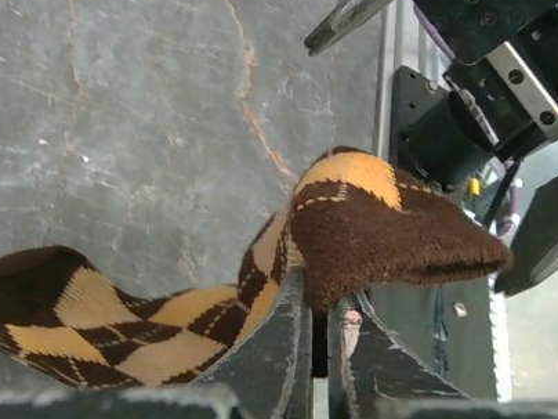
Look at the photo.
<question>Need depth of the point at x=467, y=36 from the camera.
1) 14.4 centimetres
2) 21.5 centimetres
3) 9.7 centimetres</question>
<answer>2) 21.5 centimetres</answer>
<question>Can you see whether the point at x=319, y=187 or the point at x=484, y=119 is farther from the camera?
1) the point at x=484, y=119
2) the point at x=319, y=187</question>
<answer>1) the point at x=484, y=119</answer>
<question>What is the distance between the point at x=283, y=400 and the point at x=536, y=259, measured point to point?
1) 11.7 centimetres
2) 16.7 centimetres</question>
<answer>1) 11.7 centimetres</answer>
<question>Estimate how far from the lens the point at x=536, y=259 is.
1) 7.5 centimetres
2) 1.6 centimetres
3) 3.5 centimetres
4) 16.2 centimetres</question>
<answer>4) 16.2 centimetres</answer>
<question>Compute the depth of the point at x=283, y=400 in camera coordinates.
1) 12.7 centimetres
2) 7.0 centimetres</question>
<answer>2) 7.0 centimetres</answer>
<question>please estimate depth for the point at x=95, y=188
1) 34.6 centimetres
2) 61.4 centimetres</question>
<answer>1) 34.6 centimetres</answer>
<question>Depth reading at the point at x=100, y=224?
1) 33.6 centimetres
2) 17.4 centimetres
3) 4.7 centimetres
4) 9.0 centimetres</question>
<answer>1) 33.6 centimetres</answer>
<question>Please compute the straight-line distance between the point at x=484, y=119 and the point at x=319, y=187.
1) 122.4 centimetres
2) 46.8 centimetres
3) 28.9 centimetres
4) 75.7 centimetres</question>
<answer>3) 28.9 centimetres</answer>
